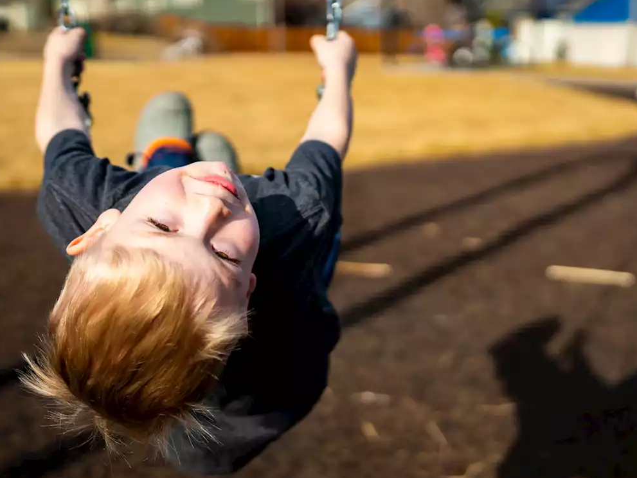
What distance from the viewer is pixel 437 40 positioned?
18.7 metres

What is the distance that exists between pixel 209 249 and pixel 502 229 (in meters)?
4.20

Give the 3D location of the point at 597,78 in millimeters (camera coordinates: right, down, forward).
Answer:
(5472, -3143, 16620)

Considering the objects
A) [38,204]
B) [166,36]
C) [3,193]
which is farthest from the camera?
[166,36]

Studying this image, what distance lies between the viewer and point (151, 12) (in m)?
28.8

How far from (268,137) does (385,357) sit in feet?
18.2

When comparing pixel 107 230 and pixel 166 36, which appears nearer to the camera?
pixel 107 230

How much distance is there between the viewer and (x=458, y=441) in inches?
106

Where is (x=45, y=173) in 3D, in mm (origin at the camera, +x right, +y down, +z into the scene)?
(-552, -132, 1681)

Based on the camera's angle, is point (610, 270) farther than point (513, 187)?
No

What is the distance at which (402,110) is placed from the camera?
35.8 ft

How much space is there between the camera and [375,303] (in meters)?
3.92

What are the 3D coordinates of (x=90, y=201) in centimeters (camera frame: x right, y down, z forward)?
(-43, -7, 158)

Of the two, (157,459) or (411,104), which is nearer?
(157,459)

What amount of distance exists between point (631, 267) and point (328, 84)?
10.5 ft

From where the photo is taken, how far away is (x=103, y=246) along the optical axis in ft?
4.44

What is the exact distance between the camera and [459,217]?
5544mm

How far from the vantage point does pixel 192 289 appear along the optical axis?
1.31m

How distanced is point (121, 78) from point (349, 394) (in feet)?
39.0

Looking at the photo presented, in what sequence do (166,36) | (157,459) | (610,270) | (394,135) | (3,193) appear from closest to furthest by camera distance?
1. (157,459)
2. (610,270)
3. (3,193)
4. (394,135)
5. (166,36)

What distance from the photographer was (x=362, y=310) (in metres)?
3.83

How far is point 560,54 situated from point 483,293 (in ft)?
63.2

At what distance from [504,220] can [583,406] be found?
273cm
